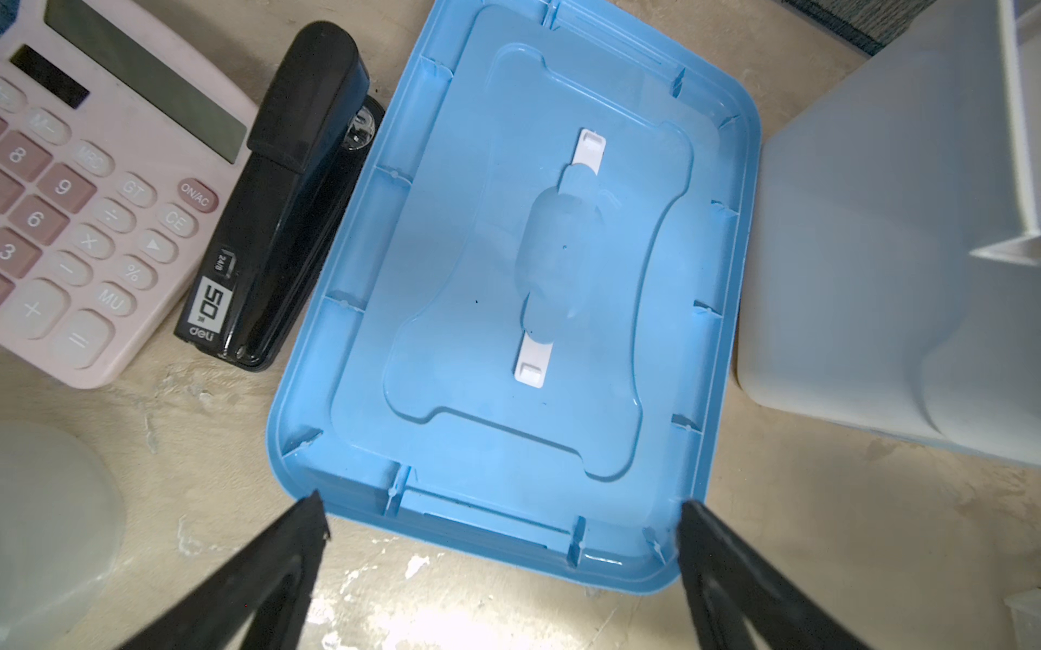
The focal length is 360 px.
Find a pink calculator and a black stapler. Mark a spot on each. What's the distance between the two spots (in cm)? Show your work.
Pink calculator: at (85, 196), depth ≈ 16.3 cm
Black stapler: at (283, 196), depth ≈ 15.8 cm
Difference across the image ≈ 9.2 cm
Depth difference = 16.3 - 15.8 = 0.5 cm
Distance = √(difference across the image² + depth difference²) = √(9.2² + 0.5²) = 9.2 cm
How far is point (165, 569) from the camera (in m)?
0.17
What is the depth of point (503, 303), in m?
0.22
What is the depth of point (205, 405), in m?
0.18
